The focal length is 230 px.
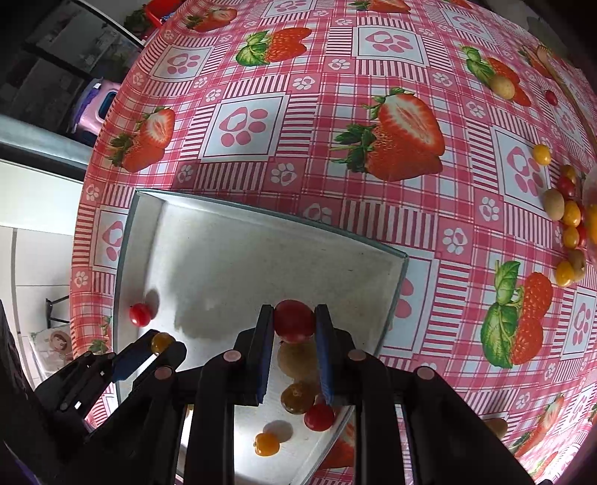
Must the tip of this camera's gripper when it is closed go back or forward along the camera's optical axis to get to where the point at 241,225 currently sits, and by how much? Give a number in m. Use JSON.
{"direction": "forward", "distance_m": 0.032}

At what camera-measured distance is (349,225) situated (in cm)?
14.5

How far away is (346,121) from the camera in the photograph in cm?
14.9

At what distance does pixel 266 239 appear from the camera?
0.510 ft

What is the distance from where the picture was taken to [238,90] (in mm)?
177

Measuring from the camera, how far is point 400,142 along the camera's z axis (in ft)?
0.447

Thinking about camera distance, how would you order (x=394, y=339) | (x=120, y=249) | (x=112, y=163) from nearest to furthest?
(x=394, y=339), (x=120, y=249), (x=112, y=163)

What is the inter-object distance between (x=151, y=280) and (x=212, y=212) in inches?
3.62

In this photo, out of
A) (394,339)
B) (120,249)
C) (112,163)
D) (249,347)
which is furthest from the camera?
(112,163)

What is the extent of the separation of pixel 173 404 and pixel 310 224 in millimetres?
102

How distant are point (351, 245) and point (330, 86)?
137mm

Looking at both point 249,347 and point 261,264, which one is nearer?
point 249,347

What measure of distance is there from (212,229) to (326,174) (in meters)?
0.094

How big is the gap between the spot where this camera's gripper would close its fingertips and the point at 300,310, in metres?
0.019

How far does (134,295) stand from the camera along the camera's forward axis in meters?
0.180

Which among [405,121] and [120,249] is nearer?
[405,121]

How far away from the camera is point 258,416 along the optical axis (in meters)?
0.149

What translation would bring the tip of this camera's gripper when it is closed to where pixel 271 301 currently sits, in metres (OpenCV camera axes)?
(-0.016, -0.005, 0.023)

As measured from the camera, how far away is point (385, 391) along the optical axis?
0.186 feet

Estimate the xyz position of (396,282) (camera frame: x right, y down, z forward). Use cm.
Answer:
(5.1, 1.4, 10.4)

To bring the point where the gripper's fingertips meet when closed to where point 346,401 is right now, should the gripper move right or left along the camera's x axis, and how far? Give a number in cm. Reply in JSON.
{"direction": "right", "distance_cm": 1.7}

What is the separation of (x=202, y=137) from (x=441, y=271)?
8.87 inches

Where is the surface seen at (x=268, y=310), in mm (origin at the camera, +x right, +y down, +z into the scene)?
(-12, 27, 109)

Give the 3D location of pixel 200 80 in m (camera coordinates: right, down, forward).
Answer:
(-0.107, -0.203, 0.194)

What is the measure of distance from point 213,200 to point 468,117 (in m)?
0.208

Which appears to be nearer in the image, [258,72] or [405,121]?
[405,121]

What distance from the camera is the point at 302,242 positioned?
149 millimetres
